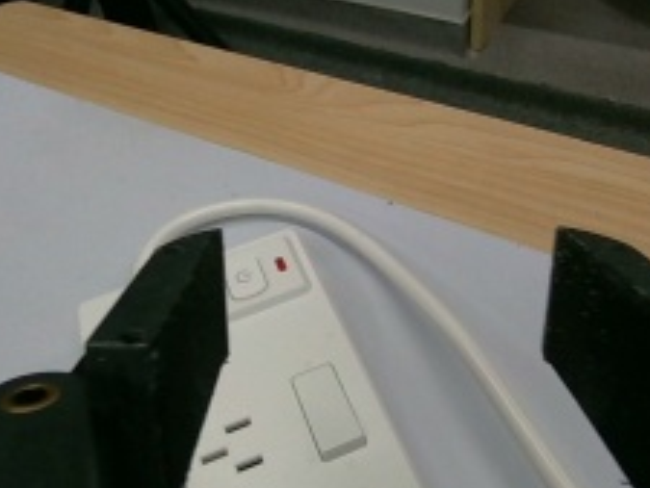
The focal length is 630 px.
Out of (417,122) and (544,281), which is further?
(417,122)

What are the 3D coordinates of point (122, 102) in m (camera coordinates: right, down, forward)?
(-0.127, -0.089, 0.395)

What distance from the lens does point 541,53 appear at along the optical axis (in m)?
1.406

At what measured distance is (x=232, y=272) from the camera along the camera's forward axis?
0.226 m

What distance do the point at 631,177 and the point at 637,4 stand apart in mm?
1438

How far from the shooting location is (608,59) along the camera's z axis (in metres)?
1.358

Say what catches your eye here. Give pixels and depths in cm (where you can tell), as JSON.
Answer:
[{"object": "white cord", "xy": [417, 290]}, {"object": "strip", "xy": [301, 451], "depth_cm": 18.1}, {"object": "red light", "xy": [281, 264], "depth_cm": 22.6}]

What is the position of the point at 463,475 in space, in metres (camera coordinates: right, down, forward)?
(0.043, 0.072, 0.197)

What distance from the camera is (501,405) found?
0.184 m

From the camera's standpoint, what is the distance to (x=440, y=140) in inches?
13.18

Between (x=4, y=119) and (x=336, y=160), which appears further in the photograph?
(x=4, y=119)

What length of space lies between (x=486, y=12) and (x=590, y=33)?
25.5cm

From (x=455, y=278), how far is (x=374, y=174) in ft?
0.309

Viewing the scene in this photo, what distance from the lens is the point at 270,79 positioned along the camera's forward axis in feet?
1.294

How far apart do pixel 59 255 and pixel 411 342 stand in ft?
0.534

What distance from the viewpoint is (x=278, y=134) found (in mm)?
354

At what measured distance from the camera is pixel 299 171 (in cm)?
29.9
